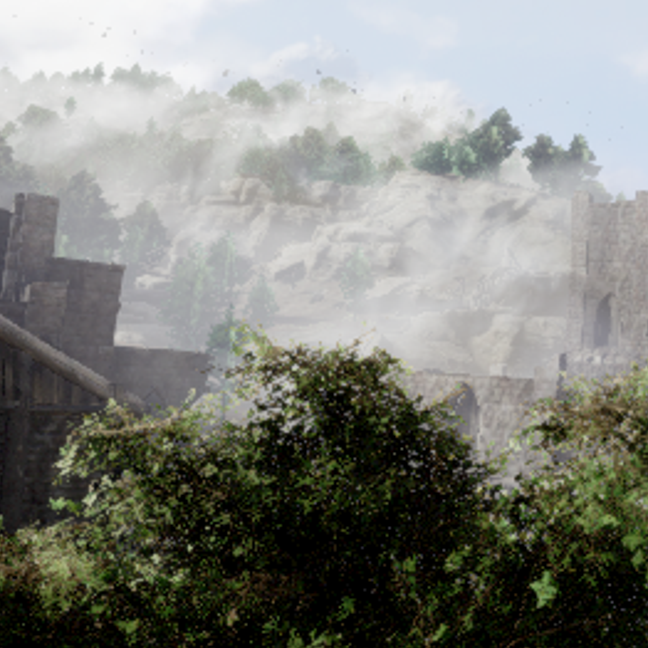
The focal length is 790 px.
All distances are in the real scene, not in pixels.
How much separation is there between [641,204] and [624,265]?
4838 millimetres

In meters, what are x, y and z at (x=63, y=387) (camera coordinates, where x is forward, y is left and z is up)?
(22.27, 6.40, -1.48)

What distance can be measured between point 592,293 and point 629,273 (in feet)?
10.5

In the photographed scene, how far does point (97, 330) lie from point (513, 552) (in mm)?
44410

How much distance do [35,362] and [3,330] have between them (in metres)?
1.18

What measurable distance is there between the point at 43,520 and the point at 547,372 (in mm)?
25125

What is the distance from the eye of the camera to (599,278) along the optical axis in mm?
57386

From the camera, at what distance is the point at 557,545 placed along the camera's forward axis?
4.65 metres

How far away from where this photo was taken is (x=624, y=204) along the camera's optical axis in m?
56.7

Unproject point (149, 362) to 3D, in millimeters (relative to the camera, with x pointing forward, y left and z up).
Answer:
(49454, 9555, -1950)

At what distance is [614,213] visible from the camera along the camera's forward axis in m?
57.1

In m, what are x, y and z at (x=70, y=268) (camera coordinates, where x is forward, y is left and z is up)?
(46.56, 13.22, 3.34)

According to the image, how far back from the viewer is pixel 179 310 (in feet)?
246

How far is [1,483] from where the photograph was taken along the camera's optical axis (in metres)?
21.3

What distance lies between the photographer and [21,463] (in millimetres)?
21476

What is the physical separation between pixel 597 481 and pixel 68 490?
65.5 ft

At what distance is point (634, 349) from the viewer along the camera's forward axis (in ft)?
181

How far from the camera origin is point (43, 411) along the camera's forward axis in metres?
21.8
